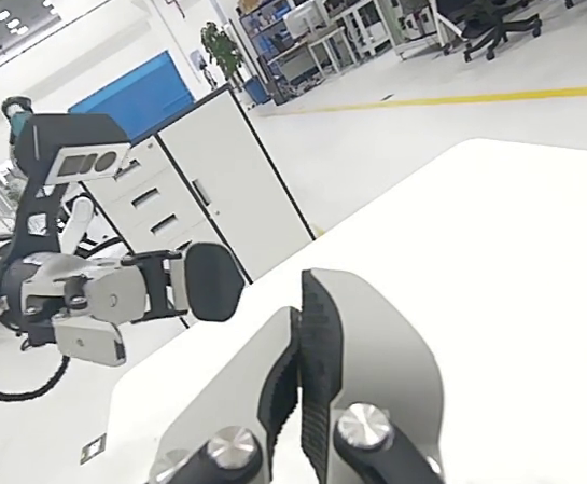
Operator: Which of the surface at (229, 215) and the surface at (120, 440) is the camera farther from?
Robot: surface at (229, 215)
Operator: How far into the scene is the surface at (101, 67), counting from the camera, in m?
Robot: 5.69
Operator: please estimate depth for the surface at (434, 116)
Give it in m.
Robot: 3.33
Operator: Which one is deeper in the image, the surface at (203, 196) or the surface at (558, 251)?
Robot: surface at (203, 196)
Operator: What's the range from the camera to the surface at (28, 309), in m?
Robot: 0.32
Operator: Measure the straight-line distance from the surface at (229, 215) to the surface at (203, 196). Give it in m.
Robot: 0.15
